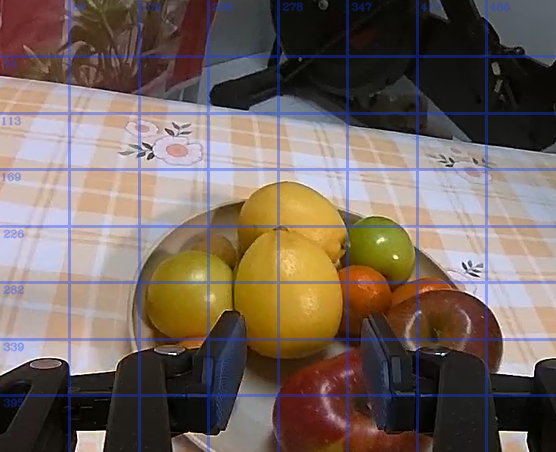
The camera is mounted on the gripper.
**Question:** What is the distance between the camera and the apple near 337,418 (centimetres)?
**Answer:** approximately 21.4 centimetres

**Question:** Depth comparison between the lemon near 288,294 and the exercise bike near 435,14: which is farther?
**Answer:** the exercise bike

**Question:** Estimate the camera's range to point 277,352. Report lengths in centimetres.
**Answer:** approximately 26.8 centimetres

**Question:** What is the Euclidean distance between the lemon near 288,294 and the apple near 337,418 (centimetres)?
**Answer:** approximately 7.0 centimetres

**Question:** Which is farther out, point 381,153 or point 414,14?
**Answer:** point 414,14

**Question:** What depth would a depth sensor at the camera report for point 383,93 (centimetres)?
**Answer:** approximately 148.8 centimetres

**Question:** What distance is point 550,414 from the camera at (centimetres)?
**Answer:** approximately 8.0 centimetres

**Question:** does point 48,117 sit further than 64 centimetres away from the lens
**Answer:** no

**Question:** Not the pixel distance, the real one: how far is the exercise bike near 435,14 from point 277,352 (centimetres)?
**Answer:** approximately 121.2 centimetres

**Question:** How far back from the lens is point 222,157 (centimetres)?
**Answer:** approximately 43.2 centimetres

